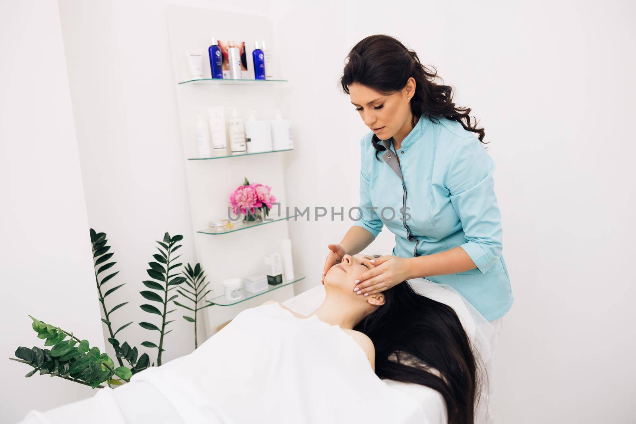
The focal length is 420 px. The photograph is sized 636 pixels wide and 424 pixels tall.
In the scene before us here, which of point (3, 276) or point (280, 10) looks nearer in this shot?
point (3, 276)

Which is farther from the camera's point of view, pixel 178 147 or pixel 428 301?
pixel 178 147

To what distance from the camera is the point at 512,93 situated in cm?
163

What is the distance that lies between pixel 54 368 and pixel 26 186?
550 mm

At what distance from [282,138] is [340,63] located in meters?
0.58

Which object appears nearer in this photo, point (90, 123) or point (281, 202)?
point (90, 123)

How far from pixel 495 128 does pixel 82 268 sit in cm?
163

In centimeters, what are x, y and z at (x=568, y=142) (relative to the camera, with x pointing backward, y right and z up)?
(-153, 92, 26)

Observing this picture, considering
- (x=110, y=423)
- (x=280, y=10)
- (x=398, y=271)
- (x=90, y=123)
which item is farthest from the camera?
(x=280, y=10)

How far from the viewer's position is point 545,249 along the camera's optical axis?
1.66 m

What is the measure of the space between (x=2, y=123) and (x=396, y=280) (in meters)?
1.22

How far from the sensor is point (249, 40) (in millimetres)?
1990

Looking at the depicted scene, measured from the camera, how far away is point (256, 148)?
193 cm

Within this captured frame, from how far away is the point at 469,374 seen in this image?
1.12m

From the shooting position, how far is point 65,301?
136 cm

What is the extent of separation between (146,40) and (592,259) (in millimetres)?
1962

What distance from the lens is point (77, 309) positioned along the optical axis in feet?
4.56

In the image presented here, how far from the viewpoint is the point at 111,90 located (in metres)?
1.68

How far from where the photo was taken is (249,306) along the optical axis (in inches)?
84.3

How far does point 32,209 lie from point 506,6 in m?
1.80

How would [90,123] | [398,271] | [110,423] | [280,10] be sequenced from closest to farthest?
1. [110,423]
2. [398,271]
3. [90,123]
4. [280,10]

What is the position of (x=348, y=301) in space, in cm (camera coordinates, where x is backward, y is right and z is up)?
(-131, 9, -28)

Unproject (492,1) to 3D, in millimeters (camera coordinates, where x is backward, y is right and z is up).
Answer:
(-1625, 681, 819)
